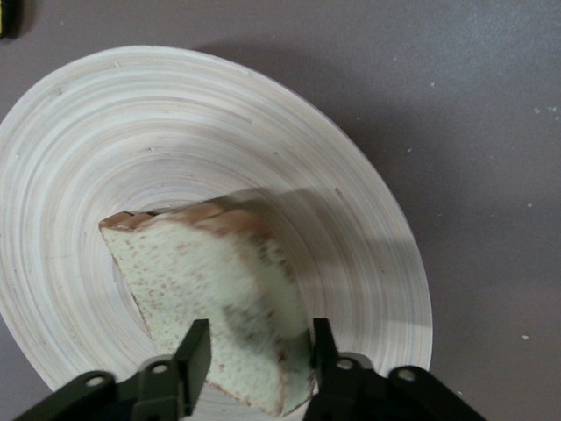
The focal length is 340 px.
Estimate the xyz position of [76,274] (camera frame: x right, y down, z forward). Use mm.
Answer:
(-154, 46, 251)

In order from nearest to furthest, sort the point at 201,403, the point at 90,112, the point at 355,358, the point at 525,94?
the point at 355,358 → the point at 525,94 → the point at 90,112 → the point at 201,403

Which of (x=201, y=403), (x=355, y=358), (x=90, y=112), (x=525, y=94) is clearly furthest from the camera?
(x=201, y=403)

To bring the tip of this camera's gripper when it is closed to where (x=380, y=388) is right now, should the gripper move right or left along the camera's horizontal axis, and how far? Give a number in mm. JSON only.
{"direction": "right", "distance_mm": 42}

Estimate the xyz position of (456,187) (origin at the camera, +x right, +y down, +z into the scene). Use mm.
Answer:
(93, -13, 181)

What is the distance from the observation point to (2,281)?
0.247 metres

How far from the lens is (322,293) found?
0.200 metres

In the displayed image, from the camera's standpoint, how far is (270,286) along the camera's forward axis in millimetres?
144

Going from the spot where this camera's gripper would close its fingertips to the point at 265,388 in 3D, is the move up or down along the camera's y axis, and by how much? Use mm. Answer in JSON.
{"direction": "down", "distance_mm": 19}

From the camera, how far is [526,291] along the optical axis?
0.615 ft

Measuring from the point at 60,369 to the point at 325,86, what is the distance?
29.0cm

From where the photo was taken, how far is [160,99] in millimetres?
175

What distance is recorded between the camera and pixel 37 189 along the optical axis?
22.2 centimetres

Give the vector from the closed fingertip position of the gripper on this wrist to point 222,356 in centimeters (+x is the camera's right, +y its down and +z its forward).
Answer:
(-1.9, 1.1, 0.1)

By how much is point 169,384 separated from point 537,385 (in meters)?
0.217

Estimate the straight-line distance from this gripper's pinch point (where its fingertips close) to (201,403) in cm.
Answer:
13.7

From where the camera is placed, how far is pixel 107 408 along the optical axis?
4.04 inches

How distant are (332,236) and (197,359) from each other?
89 mm

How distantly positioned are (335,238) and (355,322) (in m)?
0.053

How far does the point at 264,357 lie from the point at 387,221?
0.082m

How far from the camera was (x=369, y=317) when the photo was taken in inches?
7.35

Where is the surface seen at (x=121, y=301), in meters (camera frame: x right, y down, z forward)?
(-0.122, 0.068, 0.256)

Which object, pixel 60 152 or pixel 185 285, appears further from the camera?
pixel 60 152

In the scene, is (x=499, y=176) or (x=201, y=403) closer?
(x=499, y=176)

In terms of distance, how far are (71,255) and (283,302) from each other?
185mm

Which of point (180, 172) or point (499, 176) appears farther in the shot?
point (180, 172)

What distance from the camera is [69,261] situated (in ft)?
0.814
